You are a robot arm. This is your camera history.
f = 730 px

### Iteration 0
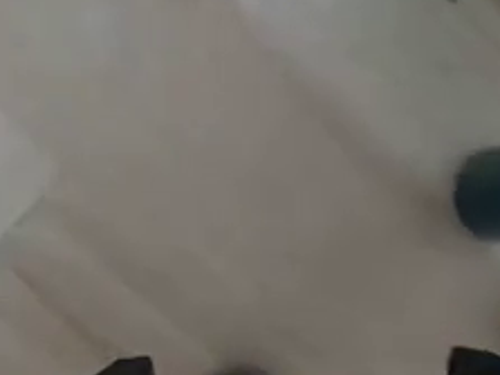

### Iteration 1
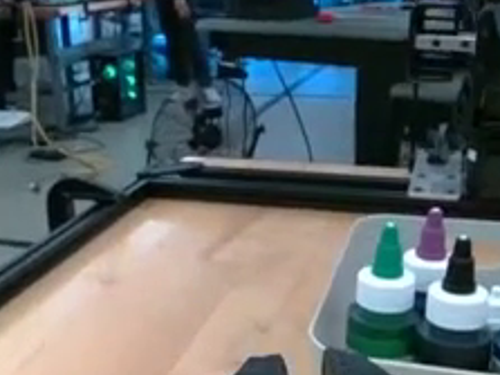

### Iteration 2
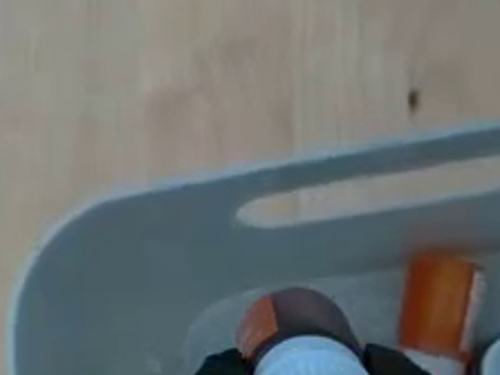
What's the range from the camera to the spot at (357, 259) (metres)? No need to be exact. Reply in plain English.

The spot at (357, 259) sits about 0.18 metres away.

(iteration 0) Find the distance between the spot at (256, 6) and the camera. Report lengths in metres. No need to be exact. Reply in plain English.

0.15 metres, roughly.

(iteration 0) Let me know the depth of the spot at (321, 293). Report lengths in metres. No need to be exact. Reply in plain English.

Somewhere near 0.14 metres.

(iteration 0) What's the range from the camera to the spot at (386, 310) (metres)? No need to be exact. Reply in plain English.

0.14 metres from the camera.

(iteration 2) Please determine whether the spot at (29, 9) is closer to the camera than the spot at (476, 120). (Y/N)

N

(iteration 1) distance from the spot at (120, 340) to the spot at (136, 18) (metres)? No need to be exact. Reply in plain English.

That's roughly 4.82 metres.

